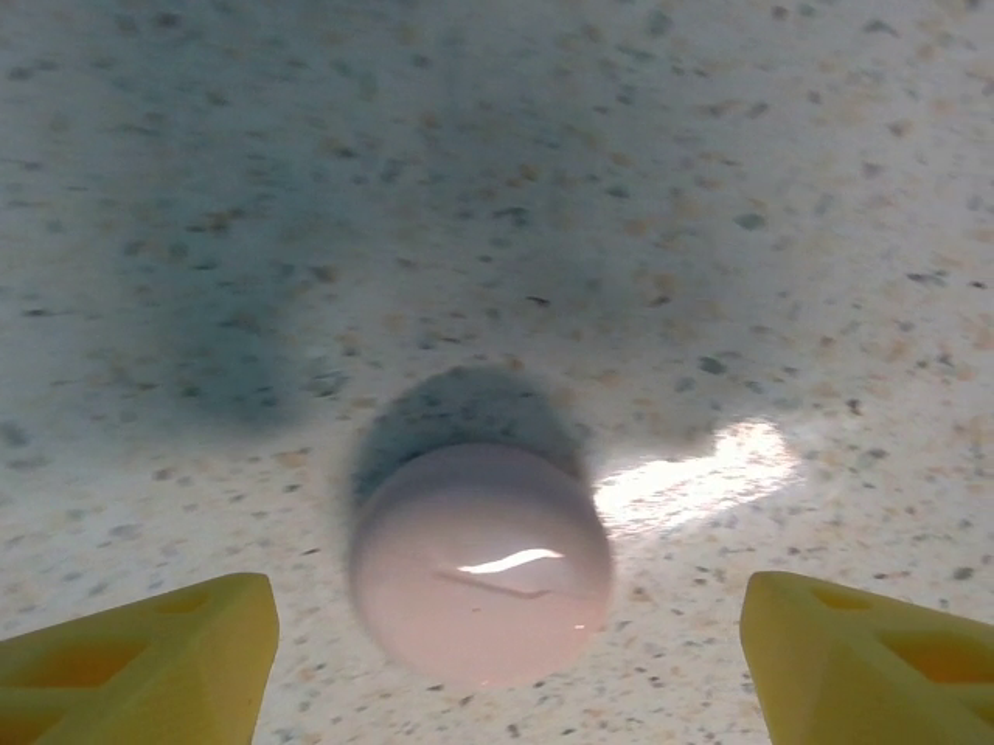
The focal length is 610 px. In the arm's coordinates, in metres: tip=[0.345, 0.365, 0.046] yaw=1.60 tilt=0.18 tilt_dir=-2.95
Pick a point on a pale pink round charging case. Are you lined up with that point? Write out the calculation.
Pale pink round charging case: at (479, 567)
Going straight down, the gripper lands at: (509, 557)
Error right in the image ≈ -0.006 m
Error up in the image ≈ -0.002 m
Image right, in the arm's axes = (cos(yaw), sin(yaw)) = (cos(1.60), sin(1.60)) = (-0.029, 1.000)
Image up, in the arm's axes = (-sin(yaw), cos(yaw)) = (-1.000, -0.029)
Move = error right × image right + error up × image up = -0.006 × (-0.029, 1.000) + (-0.002) × (-1.000, -0.029) = (0.002, -0.006) m
Target = tip + move = (0.345, 0.365) + (0.002, -0.006) = (0.347, 0.359) m
Distance to move = √(0.002² + (-0.006)²) = 0.006 m
Lined up (within 0.02 m)? 0.006 < 0.02, so yes
